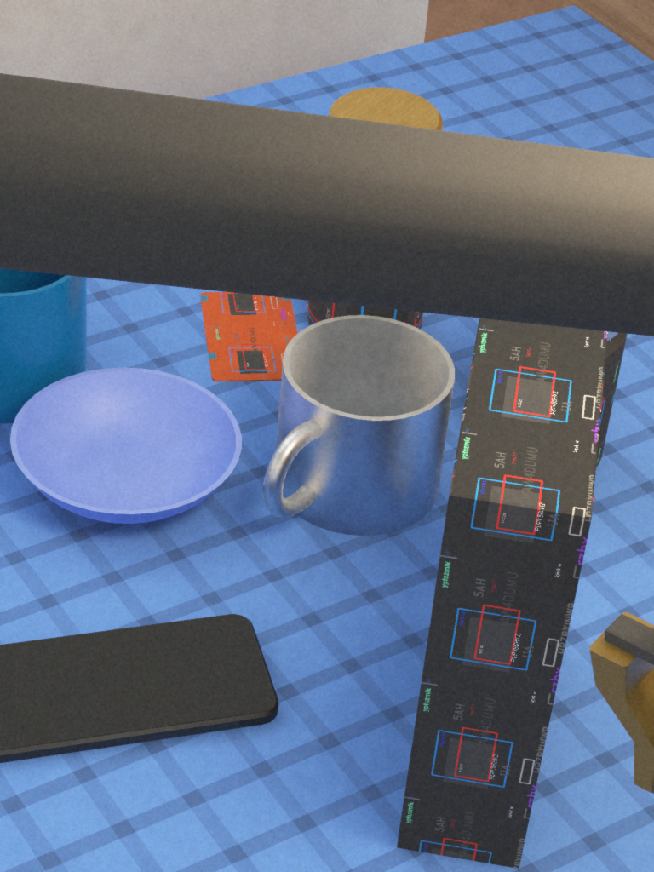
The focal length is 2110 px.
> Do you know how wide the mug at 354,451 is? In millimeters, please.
87
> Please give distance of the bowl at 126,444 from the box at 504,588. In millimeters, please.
357
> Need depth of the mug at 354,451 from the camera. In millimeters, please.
1068
